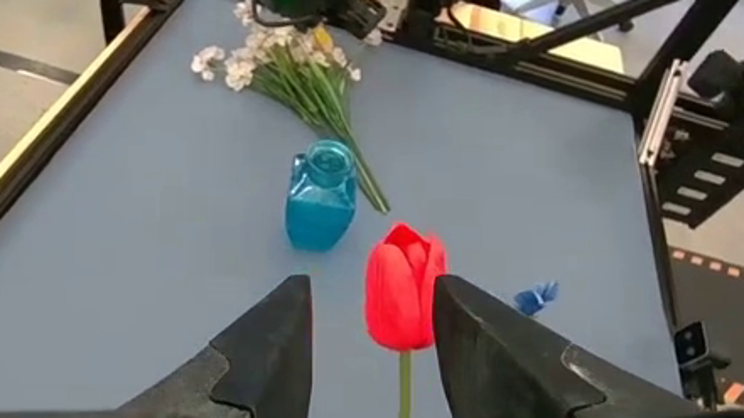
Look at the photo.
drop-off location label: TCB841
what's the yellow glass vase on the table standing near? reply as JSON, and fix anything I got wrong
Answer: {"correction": "the vase is blue, not yellow", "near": "a bunch of white flowers with green stems"}
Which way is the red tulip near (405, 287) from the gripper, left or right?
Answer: right
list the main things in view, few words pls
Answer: tulip, glass vase, bunch of white flowers, small blue flower, gripper fingers, table
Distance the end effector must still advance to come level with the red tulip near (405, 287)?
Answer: 0.080 m
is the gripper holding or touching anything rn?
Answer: The tulip is between the open fingers, but it doesn't look gripped.
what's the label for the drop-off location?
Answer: The drop-off location label is TCB841.
